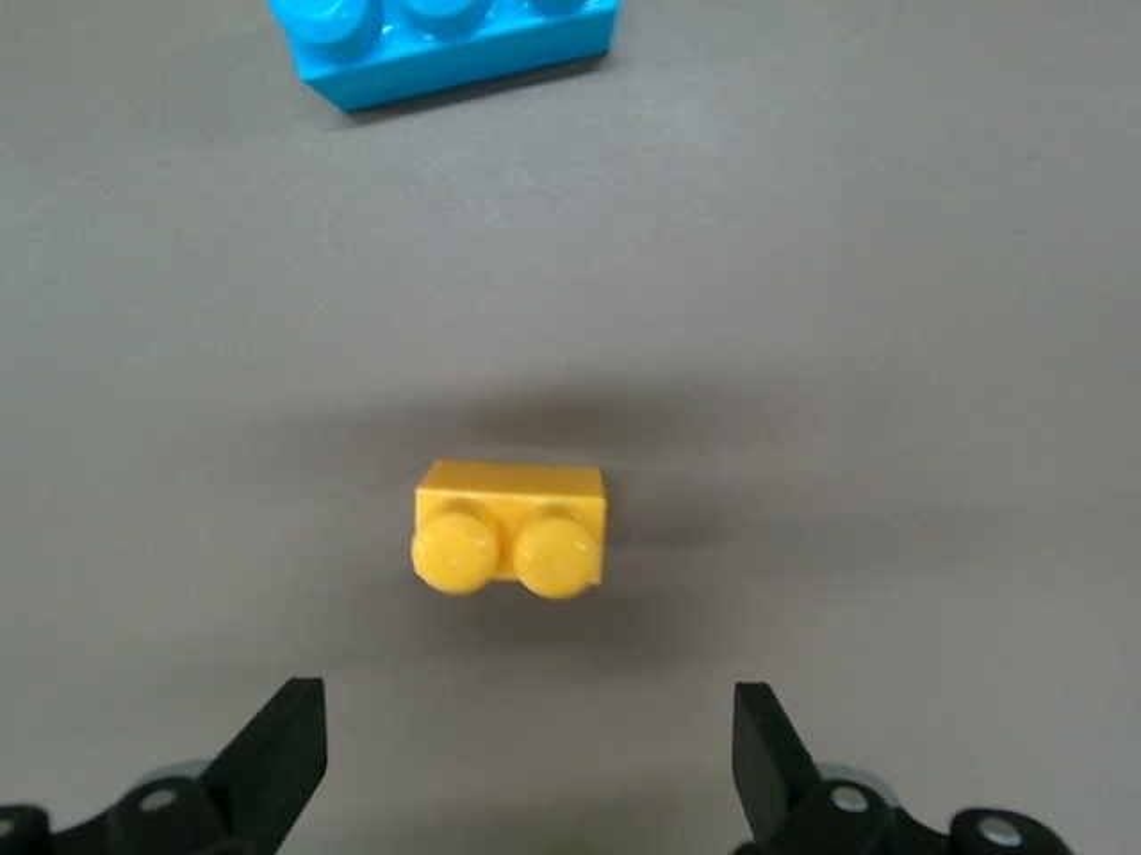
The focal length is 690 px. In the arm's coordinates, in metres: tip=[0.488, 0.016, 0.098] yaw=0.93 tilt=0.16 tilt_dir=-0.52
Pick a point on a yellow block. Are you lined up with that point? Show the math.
Yellow block: pixel (492, 521)
Going straight down, the gripper lands at: (539, 586)
Gap right in the image ≈ -0.015 m
Gap up in the image ≈ 0.018 m
Image right, in the arm's axes = (cos(yaw), sin(yaw)) = (cos(0.93), sin(0.93)) = (0.598, 0.802)
Image up, in the arm's axes = (-sin(yaw), cos(yaw)) = (-0.802, 0.598)
Move = gap right × image right + gap up × image up = -0.015 × (0.598, 0.802) + 0.018 × (-0.802, 0.598) = (-0.023, -0.001) m
Target = tip + move = (0.488, 0.016) + (-0.023, -0.001) = (0.465, 0.015) m
Length of the move = √((-0.023)² + (-0.001)²) = 0.023 m
Lined up (within 0.02 m)? 0.023 ≥ 0.02, so no
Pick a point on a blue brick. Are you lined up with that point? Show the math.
Blue brick: pixel (362, 52)
Going straight down, the gripper lands at: (539, 586)
Gap right in the image ≈ -0.045 m
Gap up in the image ≈ 0.157 m
Image right, in the arm's axes = (cos(yaw), sin(yaw)) = (cos(0.93), sin(0.93)) = (0.598, 0.802)
Image up, in the arm's axes = (-sin(yaw), cos(yaw)) = (-0.802, 0.598)
Move = gap right × image right + gap up × image up = -0.045 × (0.598, 0.802) + 0.157 × (-0.802, 0.598) = (-0.153, 0.058) m
Target = tip + move = (0.488, 0.016) + (-0.153, 0.058) = (0.335, 0.074) m
Length of the move = √((-0.153)² + 0.058²) = 0.164 m
Lined up (within 0.02 m)? 0.164 ≥ 0.02, so no
